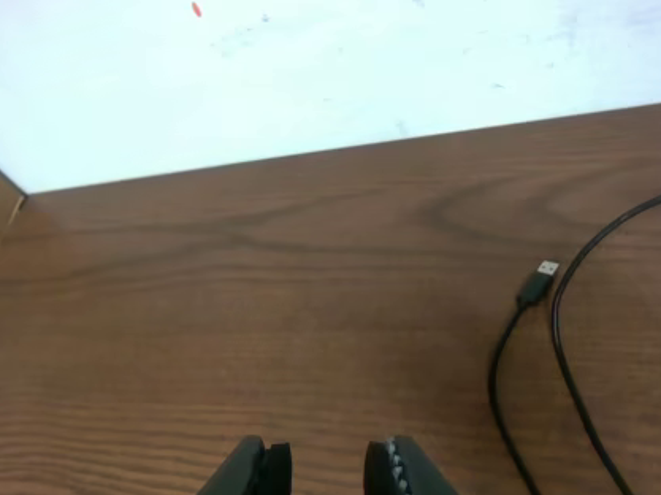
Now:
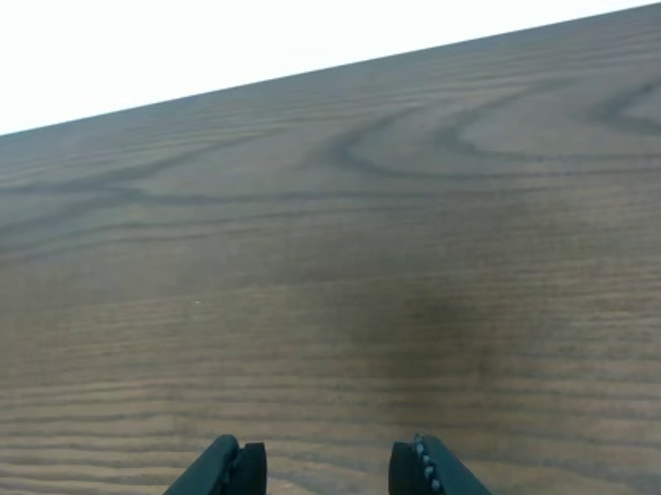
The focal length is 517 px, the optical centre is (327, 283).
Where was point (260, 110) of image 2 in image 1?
[361, 171]
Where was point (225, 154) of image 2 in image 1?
[328, 209]
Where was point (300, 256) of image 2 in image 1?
[393, 306]
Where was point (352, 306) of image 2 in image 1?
[440, 357]
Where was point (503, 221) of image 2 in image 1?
[589, 288]
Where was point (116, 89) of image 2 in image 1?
[234, 146]
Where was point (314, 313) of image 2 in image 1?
[404, 359]
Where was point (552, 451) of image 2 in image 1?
out of view
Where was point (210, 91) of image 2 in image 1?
[316, 151]
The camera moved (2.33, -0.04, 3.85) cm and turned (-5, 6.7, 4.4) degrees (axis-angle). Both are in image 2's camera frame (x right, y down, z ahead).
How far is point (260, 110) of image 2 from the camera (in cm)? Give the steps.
Same point in image 1: (361, 171)
Lens distortion: small
With the camera's turn undone = (361, 171) rotated by (5, -6.7, -4.4) degrees = (290, 123)
Parallax in x = 290 − 260 = 30 px
Pixels from centre = 290 − 327 = -37 px
Depth = (focal length × move right − pixels from centre × move ahead) ÷ parallax = (517 × 2.33 − (-37) × 3.85) ÷ 30 = (1204.61 − (-142.45)) ÷ 30 = 1347.06 ÷ 30 = 44.9 cm
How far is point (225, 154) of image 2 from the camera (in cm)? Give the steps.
Same point in image 1: (328, 209)
Lens distortion: small
With the camera's turn undone = (328, 209) rotated by (5, -6.7, -4.4) degrees = (259, 164)
Parallax in x = 259 − 225 = 34 px
Pixels from centre = 259 − 327 = -68 px
Depth = (focal length × move right − pixels from centre × move ahead) ÷ parallax = (517 × 2.33 − (-68) × 3.85) ÷ 34 = (1204.61 − (-261.8)) ÷ 34 = 1466.41 ÷ 34 = 43.1 cm
